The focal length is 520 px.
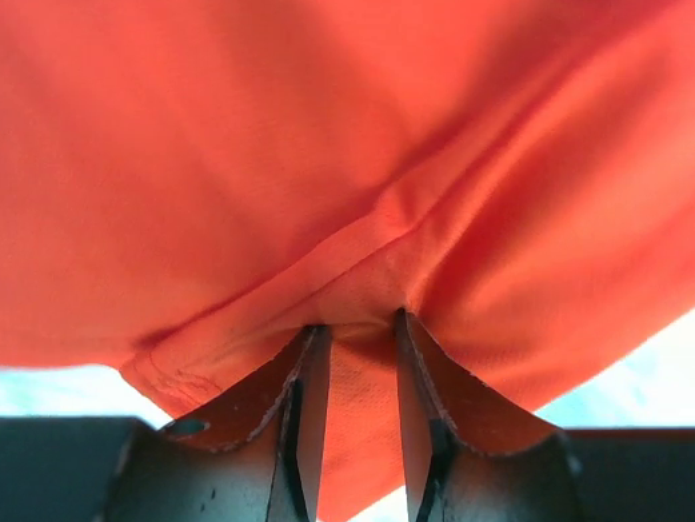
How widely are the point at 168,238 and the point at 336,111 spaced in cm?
5.4

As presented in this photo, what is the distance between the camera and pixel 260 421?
77 mm

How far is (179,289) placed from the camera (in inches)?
5.48

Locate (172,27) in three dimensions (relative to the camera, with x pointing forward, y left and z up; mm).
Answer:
(113, 37, 50)

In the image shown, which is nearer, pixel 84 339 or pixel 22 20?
pixel 22 20

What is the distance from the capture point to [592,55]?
0.112m

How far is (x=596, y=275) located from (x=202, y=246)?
4.05 inches

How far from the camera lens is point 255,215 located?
132 mm

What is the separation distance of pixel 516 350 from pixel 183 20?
0.115 metres

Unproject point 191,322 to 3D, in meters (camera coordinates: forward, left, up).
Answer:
(0.145, 0.043, -0.017)

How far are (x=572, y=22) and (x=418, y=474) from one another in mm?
100

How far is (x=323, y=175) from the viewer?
0.416 feet

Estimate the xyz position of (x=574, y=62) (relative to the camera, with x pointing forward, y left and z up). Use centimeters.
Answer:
(11.3, -5.0, 4.4)

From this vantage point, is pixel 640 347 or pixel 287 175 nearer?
pixel 287 175

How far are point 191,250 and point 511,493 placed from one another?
0.108 m

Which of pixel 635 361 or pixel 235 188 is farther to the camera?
pixel 635 361

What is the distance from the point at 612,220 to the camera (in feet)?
0.419

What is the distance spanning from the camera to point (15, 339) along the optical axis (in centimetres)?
14.9

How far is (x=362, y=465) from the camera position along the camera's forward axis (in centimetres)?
16.5

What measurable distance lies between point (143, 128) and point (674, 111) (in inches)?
4.83

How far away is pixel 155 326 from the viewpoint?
5.72 inches
